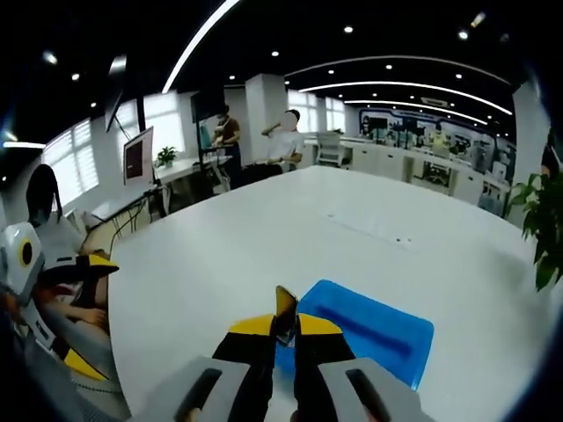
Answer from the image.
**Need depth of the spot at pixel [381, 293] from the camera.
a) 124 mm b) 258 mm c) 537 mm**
b)

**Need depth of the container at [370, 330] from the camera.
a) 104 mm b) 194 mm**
b)

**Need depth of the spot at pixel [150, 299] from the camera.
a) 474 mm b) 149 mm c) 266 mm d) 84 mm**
c)

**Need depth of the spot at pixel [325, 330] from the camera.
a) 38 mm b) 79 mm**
b)

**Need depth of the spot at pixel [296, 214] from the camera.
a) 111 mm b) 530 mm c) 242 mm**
b)

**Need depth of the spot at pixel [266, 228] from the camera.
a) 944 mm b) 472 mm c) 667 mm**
b)

